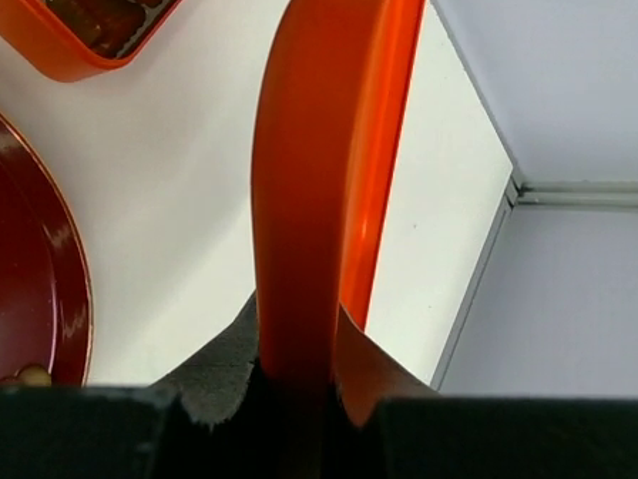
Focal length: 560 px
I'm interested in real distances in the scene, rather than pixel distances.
Pixel (x=49, y=419) and pixel (x=548, y=153) sit about 79.7 cm from each other.
Pixel (x=546, y=7) and pixel (x=114, y=451) differ in depth, and the closer of them is pixel (x=114, y=451).
The distance separating pixel (x=114, y=451) and pixel (x=546, y=7) is roughly 64.2 cm.
Measured from the camera, pixel (x=548, y=153) is 75.0 cm away.
From pixel (x=44, y=196) to pixel (x=251, y=271) it is 17.2 cm.
Of pixel (x=175, y=198) and pixel (x=44, y=196), the more distant from the viewpoint is pixel (x=175, y=198).
The distance between the lens and pixel (x=251, y=271) is 42.8 cm.
